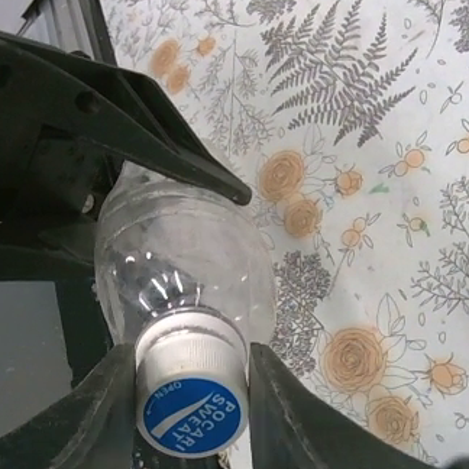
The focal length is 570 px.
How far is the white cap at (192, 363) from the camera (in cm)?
14.8
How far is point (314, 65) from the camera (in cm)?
41.8
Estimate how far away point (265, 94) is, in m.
0.443
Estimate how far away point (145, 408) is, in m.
0.113
